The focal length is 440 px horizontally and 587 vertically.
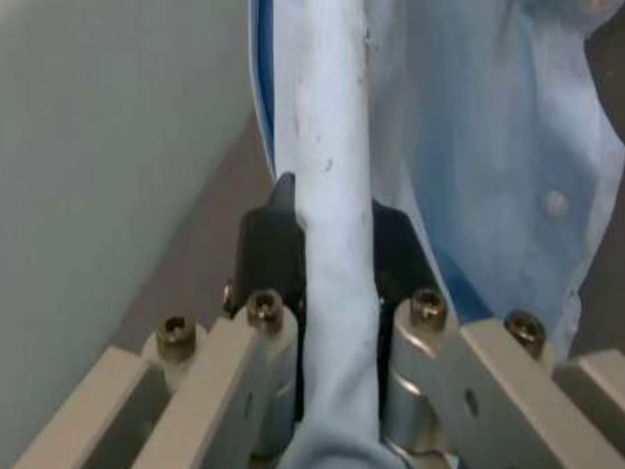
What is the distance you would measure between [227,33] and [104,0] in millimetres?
234

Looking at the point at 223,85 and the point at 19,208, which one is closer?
the point at 19,208

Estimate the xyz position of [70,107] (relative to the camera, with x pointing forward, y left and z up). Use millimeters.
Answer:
(597, 346, 136)

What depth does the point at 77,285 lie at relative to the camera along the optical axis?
63.7 centimetres

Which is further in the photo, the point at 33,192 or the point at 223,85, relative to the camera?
the point at 223,85

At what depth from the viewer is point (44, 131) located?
0.573 meters

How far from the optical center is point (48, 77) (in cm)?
56.8

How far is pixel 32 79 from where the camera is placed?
55.1cm

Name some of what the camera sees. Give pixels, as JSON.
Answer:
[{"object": "blue shirt", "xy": [457, 151]}]

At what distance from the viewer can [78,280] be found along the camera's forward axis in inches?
25.13

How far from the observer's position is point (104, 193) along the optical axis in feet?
2.142

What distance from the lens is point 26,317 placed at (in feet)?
1.932

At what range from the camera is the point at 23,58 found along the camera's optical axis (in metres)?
0.540

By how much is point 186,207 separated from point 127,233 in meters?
0.120

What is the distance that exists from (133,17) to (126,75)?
0.069 m

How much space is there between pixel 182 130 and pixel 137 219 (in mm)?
140

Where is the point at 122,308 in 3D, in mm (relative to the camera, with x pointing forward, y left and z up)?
(684, 303, -88)
